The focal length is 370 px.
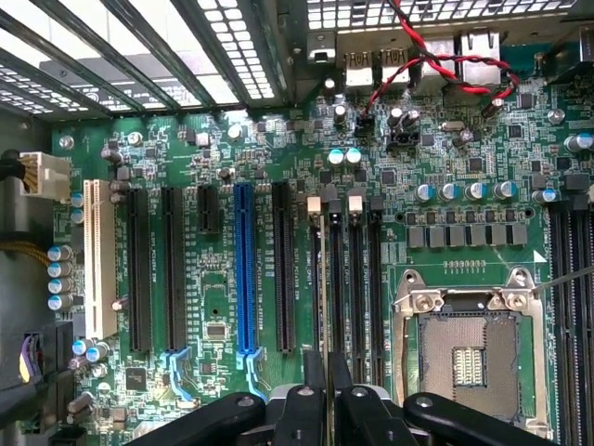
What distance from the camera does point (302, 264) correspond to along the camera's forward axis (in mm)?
200

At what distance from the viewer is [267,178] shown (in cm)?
20.3

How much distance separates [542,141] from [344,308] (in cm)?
13.7

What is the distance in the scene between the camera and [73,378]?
20.7 centimetres

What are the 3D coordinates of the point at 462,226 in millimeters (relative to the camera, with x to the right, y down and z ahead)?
(86, -1, 188)

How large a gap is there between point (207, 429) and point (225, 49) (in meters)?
0.128

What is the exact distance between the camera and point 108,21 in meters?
0.120

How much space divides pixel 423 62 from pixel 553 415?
190mm

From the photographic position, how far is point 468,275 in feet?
0.631

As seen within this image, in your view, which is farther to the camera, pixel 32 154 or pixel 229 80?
pixel 32 154

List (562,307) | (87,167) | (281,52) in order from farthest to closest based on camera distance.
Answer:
(87,167)
(562,307)
(281,52)

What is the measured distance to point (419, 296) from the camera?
0.189m

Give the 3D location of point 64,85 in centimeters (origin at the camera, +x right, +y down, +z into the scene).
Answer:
(-10.9, -6.7, 17.0)

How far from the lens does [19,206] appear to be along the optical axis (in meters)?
0.198

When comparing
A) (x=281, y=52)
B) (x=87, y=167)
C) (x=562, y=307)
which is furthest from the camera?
(x=87, y=167)

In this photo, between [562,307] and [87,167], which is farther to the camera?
[87,167]

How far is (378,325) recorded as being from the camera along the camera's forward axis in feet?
0.634

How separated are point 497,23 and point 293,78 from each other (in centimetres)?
9.7

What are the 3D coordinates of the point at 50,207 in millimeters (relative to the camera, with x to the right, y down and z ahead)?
(-144, -11, 212)

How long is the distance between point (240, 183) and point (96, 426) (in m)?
0.162

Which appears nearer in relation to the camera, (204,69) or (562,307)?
(204,69)

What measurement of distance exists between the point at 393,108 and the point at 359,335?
0.406ft

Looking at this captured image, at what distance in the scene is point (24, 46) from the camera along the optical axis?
5.29 inches
